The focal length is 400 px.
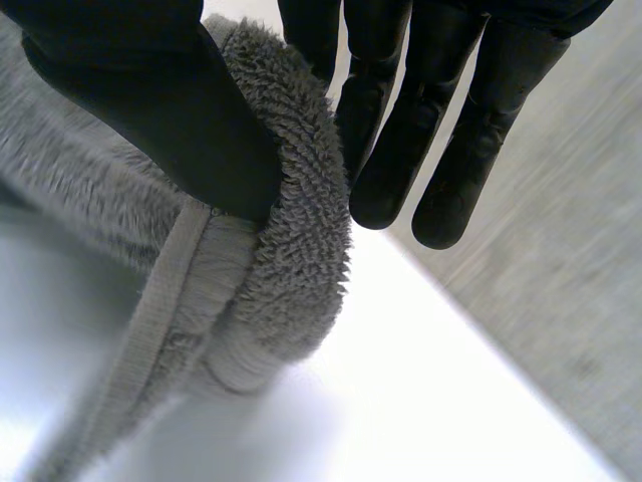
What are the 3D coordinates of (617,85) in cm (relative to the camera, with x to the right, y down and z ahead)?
(39.2, -19.8, 51.1)

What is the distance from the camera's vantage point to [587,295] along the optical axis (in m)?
0.525

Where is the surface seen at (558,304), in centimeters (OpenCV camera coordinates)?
(33.5, 9.3, 54.6)

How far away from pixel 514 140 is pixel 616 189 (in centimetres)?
14.9

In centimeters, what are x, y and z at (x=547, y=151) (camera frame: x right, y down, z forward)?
(32.8, -12.4, 56.1)

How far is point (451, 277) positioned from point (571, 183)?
0.713 feet

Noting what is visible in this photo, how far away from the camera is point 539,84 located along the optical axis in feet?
1.868

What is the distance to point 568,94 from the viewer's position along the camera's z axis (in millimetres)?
546

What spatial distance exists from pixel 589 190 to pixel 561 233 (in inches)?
2.62

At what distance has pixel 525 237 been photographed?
57.5 centimetres

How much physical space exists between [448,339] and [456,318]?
6.6 cm

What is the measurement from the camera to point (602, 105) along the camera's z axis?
1.708 feet

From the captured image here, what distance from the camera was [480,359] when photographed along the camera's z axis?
0.594 metres

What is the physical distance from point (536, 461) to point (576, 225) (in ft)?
1.007

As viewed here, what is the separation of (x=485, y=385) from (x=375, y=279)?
21.0 centimetres

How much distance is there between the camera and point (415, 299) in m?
0.624

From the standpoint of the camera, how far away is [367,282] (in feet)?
1.930

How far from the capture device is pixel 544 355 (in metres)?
0.555
